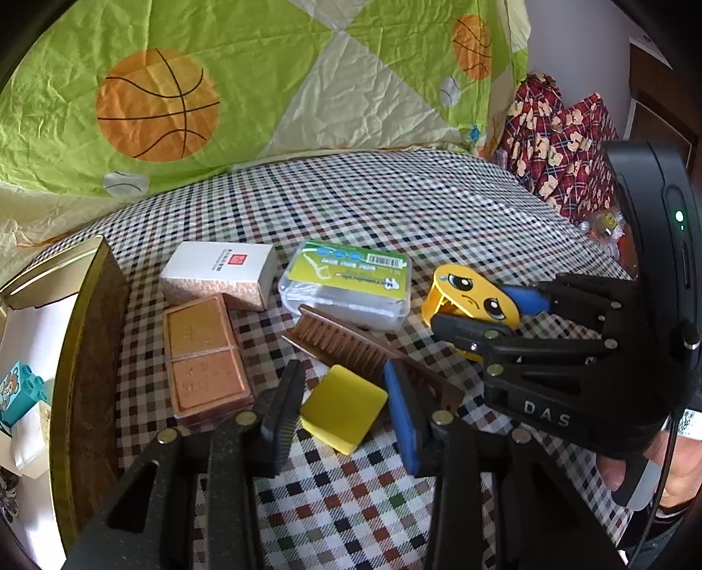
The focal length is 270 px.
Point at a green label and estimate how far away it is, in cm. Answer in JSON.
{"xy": [349, 268], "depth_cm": 16.3}
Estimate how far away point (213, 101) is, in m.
0.224
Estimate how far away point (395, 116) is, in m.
0.362
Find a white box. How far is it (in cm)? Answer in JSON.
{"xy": [240, 272], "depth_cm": 15.4}
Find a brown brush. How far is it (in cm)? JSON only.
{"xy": [332, 341], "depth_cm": 14.4}
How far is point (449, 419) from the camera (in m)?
0.075
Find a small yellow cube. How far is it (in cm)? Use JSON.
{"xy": [342, 408], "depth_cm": 10.2}
